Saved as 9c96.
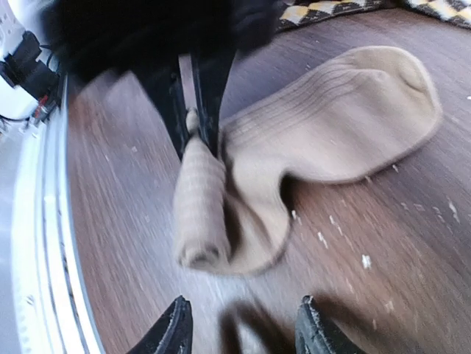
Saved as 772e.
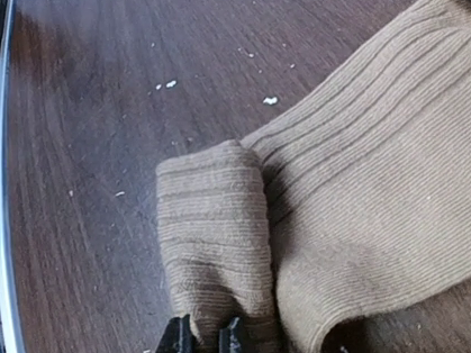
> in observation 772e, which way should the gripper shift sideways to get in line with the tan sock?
right
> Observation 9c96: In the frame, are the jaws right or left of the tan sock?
left
